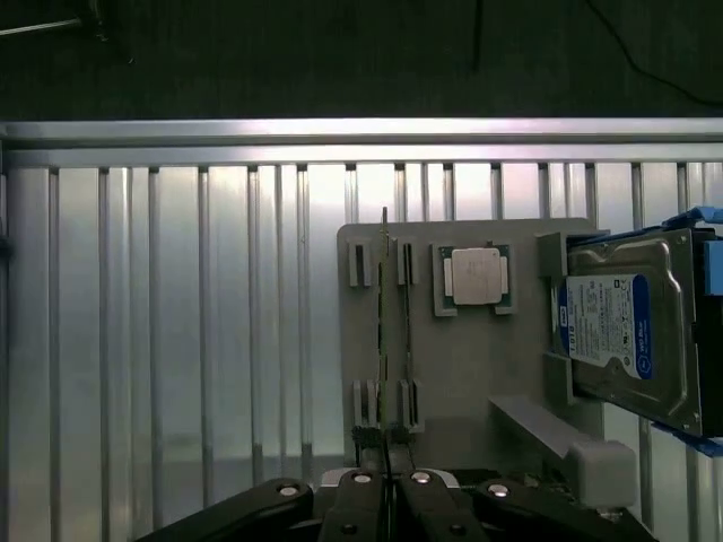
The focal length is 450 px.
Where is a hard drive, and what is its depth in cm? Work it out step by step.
Pixel: (638, 324)
Edges: (638, 233), (638, 412)
Apparent size = 412 - 233 = 179 px
Actual size ≈ 10.2 cm
Depth = focal length × actual size / apparent size = 450 × 10.2 / 179 = 25.6 cm
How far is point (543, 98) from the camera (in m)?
1.246
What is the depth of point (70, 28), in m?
1.069
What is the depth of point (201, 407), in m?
0.353
